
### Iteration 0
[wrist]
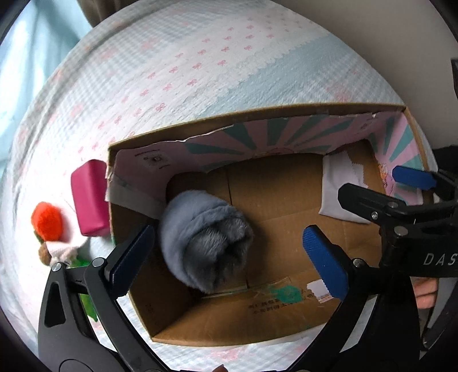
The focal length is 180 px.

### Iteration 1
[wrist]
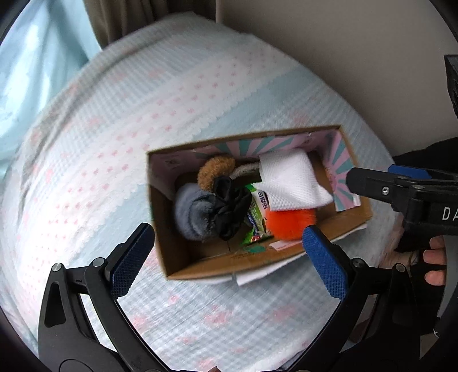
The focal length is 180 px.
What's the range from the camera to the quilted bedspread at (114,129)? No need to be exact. The camera is 13 inches from the quilted bedspread at (114,129).
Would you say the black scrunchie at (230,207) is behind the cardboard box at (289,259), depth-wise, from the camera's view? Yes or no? yes
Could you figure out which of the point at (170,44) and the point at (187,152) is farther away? The point at (170,44), by depth.
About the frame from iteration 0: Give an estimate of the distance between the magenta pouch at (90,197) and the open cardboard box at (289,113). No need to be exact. Straight line: 10 inches.
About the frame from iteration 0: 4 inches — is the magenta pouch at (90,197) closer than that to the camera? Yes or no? no
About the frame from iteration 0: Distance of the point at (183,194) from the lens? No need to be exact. It's about 6 inches away.
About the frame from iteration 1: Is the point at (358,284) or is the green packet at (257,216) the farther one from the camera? The farther one is the green packet at (257,216).
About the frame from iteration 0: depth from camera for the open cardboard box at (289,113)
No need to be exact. It's 5 inches away.
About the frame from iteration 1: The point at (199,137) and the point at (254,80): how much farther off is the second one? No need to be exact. I'd say 2 inches.
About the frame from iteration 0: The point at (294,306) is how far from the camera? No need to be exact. Depth: 5 inches.
